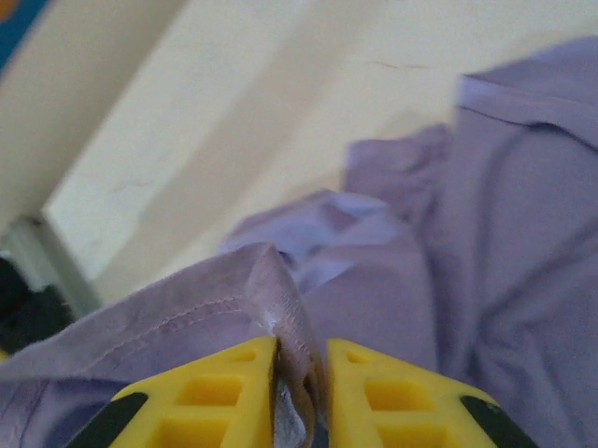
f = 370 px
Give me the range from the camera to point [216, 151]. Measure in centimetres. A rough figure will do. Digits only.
45
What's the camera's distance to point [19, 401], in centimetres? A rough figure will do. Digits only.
11
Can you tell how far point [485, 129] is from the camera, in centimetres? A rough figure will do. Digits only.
28
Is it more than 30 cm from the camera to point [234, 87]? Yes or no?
yes
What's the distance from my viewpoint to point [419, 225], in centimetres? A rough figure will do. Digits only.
26
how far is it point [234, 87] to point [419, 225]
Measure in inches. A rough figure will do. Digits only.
13
